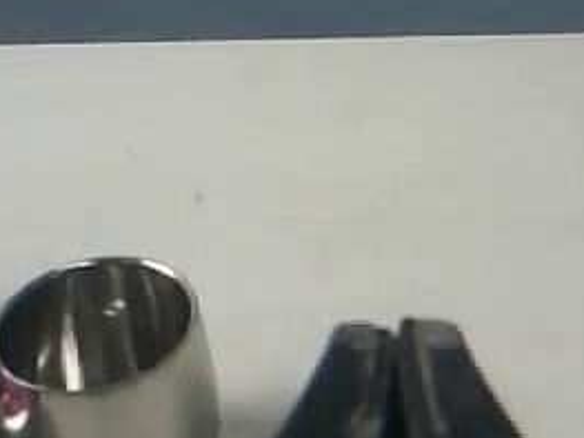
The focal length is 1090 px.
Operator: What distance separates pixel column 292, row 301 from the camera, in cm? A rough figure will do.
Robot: Around 49 centimetres
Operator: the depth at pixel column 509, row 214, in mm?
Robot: Around 536 millimetres
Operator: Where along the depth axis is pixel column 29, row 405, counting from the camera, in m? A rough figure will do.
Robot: Around 0.36 metres
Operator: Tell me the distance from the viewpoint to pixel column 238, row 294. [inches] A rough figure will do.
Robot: Around 20 inches
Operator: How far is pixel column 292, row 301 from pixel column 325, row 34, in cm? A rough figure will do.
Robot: Around 50 centimetres
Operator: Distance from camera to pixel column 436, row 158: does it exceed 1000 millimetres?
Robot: No
